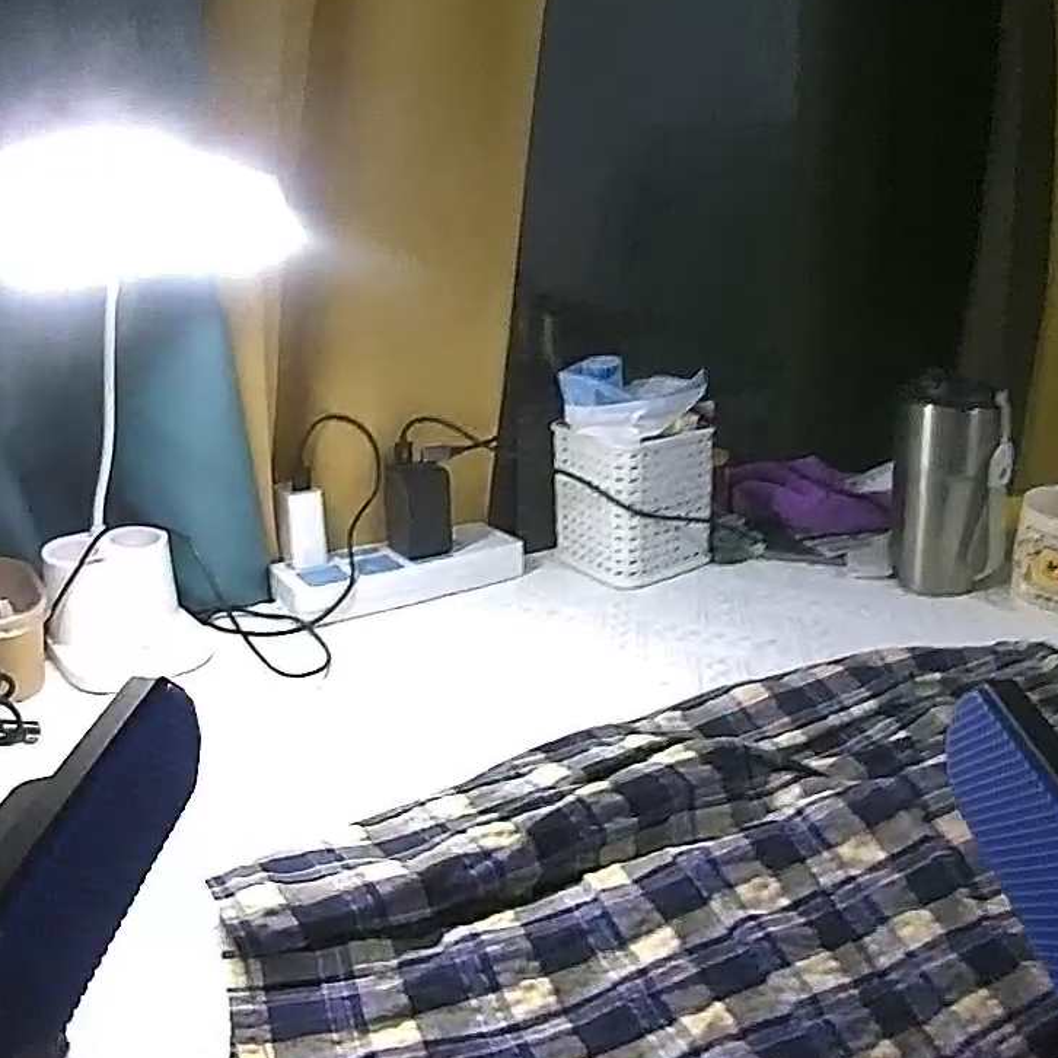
<question>If the camera pans right, does the glaring white desk lamp leave the frame earlier or later than whatever is at the centre right now?</question>
<answer>earlier</answer>
<question>If you cropped inward from the right edge of this photo, which would be cut off first, the glaring white desk lamp or the power strip?</question>
<answer>the power strip</answer>
<question>If this image loads line by line from the bottom up, which of the power strip or the glaring white desk lamp appears on screen first?</question>
<answer>the power strip</answer>
